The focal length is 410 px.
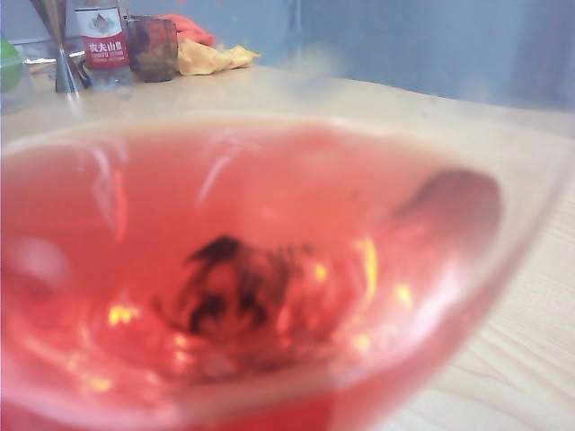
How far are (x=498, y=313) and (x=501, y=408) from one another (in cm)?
6.9

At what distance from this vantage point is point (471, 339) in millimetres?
220

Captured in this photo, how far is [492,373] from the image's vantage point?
0.20 meters

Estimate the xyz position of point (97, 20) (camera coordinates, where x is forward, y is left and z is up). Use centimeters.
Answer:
(57.1, 27.2, 27.1)

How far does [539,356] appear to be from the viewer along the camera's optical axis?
21.1cm

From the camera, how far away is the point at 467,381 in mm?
196

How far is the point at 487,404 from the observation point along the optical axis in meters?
0.18

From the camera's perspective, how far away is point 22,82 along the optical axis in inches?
21.67

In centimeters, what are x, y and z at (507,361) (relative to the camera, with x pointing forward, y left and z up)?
(20.8, -10.8, -7.4)

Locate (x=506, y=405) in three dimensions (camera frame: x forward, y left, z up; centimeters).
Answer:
(18.4, -9.6, -8.6)

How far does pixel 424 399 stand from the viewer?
7.37 inches

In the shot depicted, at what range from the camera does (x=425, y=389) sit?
0.630 ft

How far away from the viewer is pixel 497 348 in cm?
21.5
